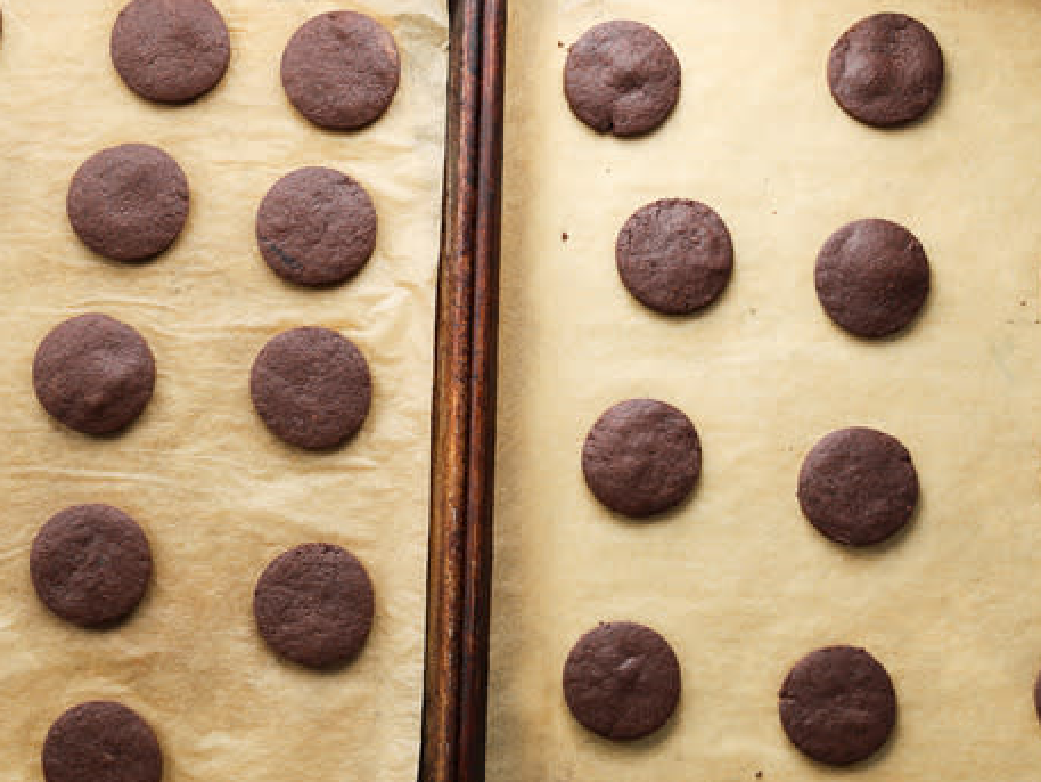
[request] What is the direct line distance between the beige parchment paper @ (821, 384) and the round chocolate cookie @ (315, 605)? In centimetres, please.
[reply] 23.2 centimetres
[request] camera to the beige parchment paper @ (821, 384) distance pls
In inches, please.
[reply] 25.9 inches
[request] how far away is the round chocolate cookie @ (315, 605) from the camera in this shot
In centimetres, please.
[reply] 64.2 centimetres
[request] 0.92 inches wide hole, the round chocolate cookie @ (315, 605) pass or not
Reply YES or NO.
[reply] NO
